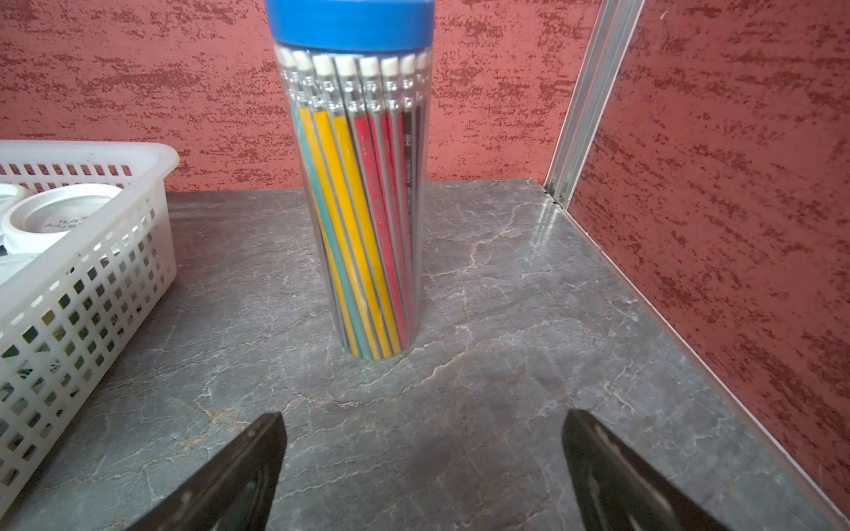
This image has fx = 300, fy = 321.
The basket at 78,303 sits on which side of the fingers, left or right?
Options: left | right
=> left
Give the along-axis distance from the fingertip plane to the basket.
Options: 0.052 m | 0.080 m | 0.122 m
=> 0.080 m
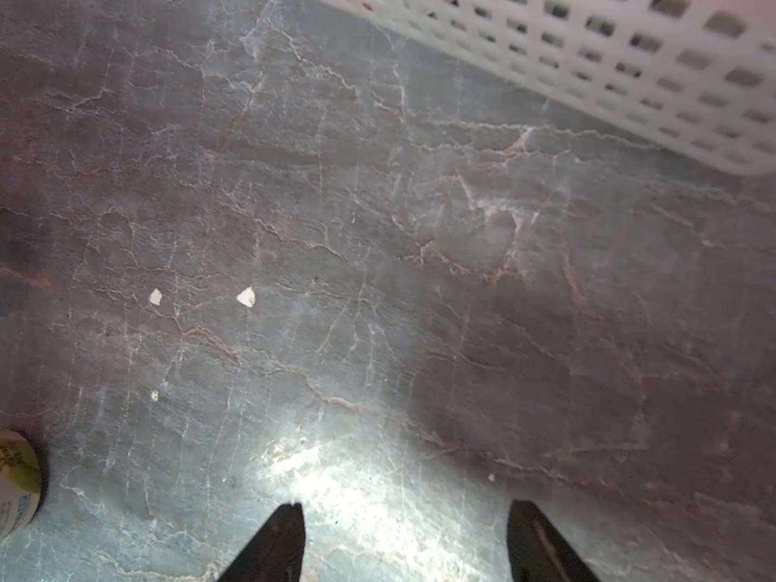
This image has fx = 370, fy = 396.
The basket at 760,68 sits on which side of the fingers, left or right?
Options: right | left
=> right
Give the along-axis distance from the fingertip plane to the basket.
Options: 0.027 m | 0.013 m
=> 0.027 m
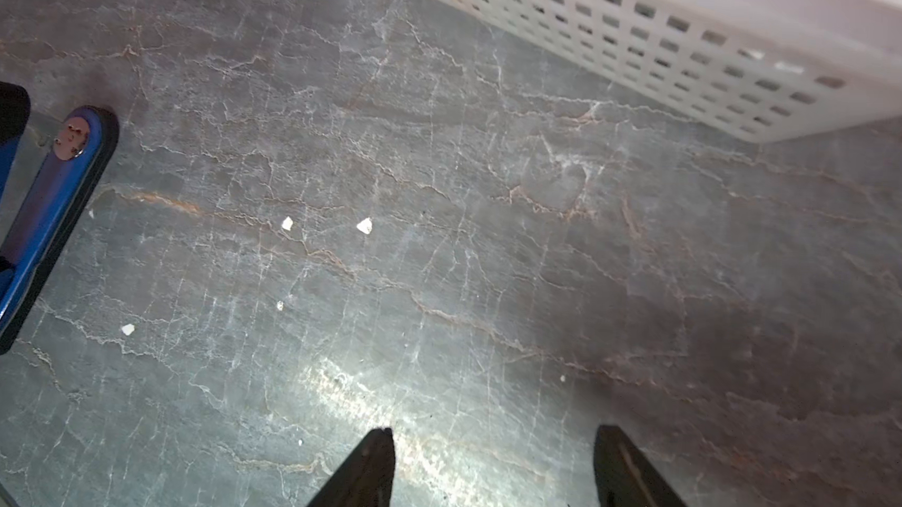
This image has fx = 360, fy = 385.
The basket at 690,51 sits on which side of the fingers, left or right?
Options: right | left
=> right
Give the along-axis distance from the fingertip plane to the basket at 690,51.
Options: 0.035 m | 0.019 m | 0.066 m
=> 0.066 m
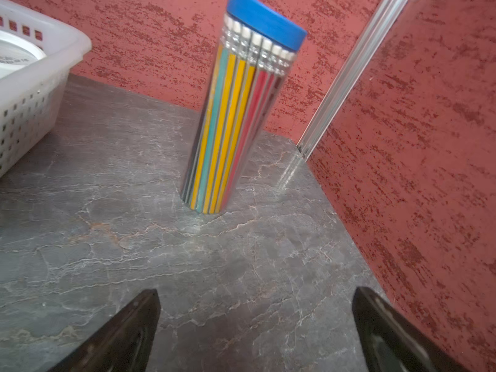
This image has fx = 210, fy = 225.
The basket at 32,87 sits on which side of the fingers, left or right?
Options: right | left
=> left
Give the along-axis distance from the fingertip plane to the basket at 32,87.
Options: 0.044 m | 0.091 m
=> 0.091 m
